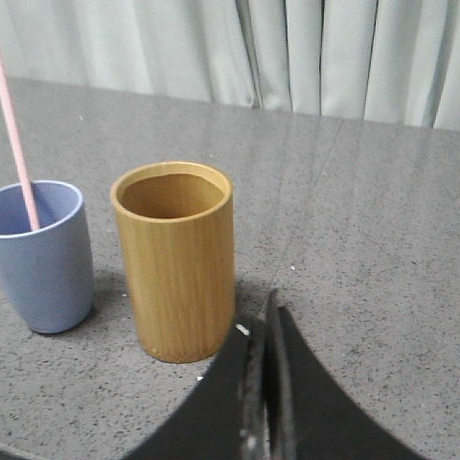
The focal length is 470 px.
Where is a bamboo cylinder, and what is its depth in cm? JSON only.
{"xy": [175, 264], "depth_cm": 30.7}
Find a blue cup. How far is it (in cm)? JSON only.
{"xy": [31, 259], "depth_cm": 32.8}
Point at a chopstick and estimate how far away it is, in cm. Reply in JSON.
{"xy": [12, 135], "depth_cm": 36.5}
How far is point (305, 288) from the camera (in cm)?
43.1
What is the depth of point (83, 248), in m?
0.365
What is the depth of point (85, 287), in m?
0.381
